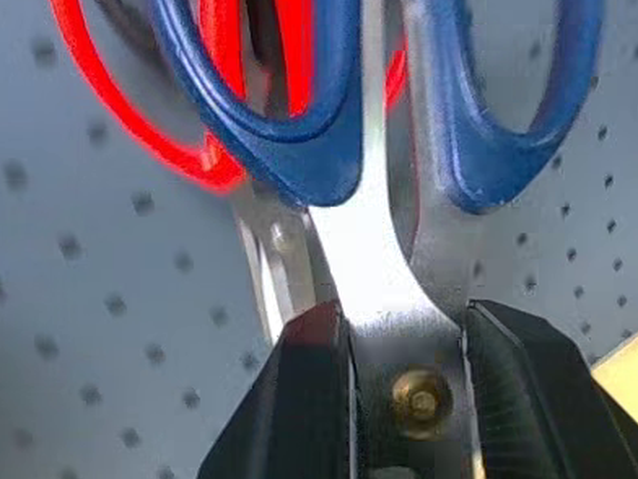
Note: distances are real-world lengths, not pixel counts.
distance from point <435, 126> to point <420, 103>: 0.2 in
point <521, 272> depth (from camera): 10.1 in
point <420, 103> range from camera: 3.9 in
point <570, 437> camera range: 2.6 in
